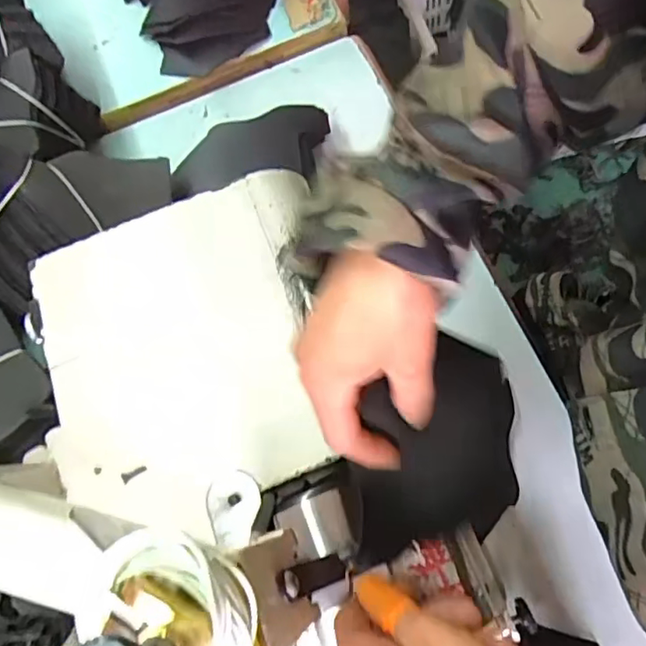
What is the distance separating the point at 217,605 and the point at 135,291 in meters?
0.279

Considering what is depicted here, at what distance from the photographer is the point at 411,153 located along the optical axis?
258 millimetres

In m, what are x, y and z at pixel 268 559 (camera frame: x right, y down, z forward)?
(-0.023, 0.099, 0.247)

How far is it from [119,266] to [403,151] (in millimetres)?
256

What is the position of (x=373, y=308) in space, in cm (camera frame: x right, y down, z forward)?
(2.4, -0.7, 27.2)

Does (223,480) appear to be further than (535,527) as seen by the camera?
No

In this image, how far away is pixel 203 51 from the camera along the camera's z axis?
24.96 inches

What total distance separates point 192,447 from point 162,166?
0.278 metres

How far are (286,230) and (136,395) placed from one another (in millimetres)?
156

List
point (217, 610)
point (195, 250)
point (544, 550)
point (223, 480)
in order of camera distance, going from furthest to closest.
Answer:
1. point (544, 550)
2. point (195, 250)
3. point (223, 480)
4. point (217, 610)

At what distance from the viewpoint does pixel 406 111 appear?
0.266 meters

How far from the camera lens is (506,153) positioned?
275 mm

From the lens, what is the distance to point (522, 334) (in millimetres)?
510

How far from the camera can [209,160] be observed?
555 millimetres

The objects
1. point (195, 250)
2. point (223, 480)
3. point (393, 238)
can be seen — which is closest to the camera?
point (393, 238)

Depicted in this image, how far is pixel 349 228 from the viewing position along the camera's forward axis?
10.26 inches

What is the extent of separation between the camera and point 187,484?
1.234ft

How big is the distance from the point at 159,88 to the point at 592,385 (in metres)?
0.554

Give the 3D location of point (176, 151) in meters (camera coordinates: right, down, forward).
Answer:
(-0.168, -0.198, 0.652)

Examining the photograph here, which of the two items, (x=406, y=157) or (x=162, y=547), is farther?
(x=406, y=157)

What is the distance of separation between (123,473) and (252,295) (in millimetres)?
143

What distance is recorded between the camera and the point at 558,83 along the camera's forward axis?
0.267 metres

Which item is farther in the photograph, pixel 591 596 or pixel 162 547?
pixel 591 596
